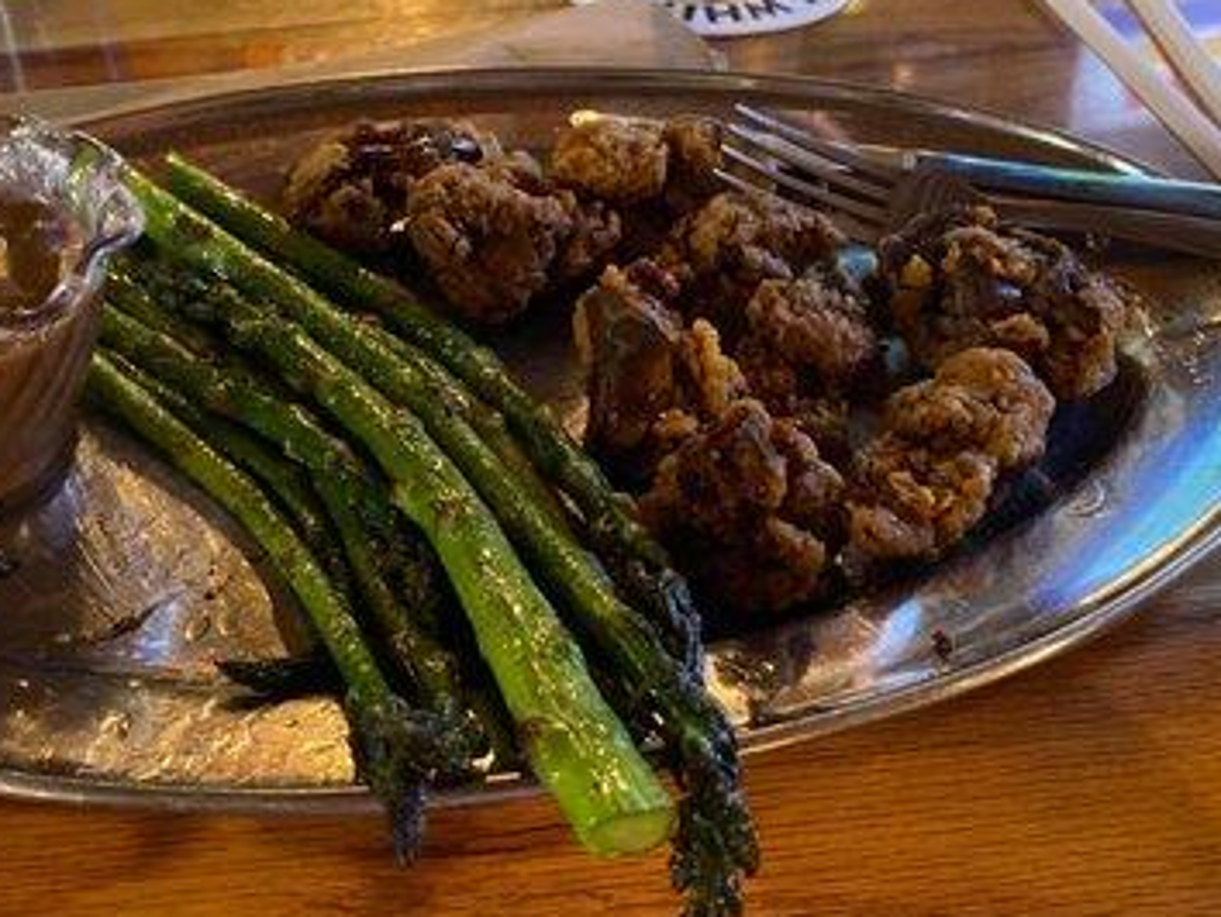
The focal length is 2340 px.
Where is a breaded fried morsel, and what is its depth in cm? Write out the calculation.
Location: (1001, 298)
Edge pixels: (881, 249), (1115, 343)
Size in the image = sqrt((1115 - 881)^2 + (343 - 249)^2) = 252 px
True size ≈ 5.4 cm
Depth = focal length * true size / size in the image = 2340 * 5.4 / 252 = 50.1 cm
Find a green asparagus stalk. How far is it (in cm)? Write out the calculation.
Location: (550, 546)
Edge pixels: (143, 180), (757, 863)
Size in the image = sqrt((757 - 143)^2 + (863 - 180)^2) = 918 px
True size ≈ 16.7 cm
Depth = focal length * true size / size in the image = 2340 * 16.7 / 918 = 42.6 cm
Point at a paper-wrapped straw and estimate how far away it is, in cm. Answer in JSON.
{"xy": [1122, 56], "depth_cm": 63.1}
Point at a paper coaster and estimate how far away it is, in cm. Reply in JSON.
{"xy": [715, 12], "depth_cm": 68.5}
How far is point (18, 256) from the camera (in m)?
0.494
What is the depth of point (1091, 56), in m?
0.652
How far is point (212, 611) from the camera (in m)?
0.463
